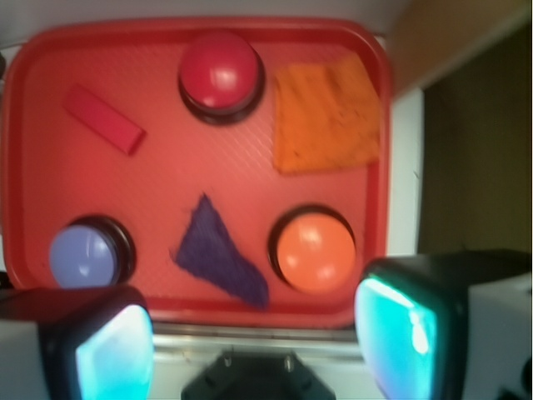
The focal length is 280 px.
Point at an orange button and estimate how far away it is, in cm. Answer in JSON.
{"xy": [315, 254], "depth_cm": 24.3}
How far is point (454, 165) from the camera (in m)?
0.258
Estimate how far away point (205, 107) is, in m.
0.245
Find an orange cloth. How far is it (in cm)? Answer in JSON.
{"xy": [328, 104], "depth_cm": 24.9}
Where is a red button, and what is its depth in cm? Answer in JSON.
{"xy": [219, 71], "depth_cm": 23.4}
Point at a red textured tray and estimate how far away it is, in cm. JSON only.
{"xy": [63, 174], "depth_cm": 27.8}
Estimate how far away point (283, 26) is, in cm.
25.7
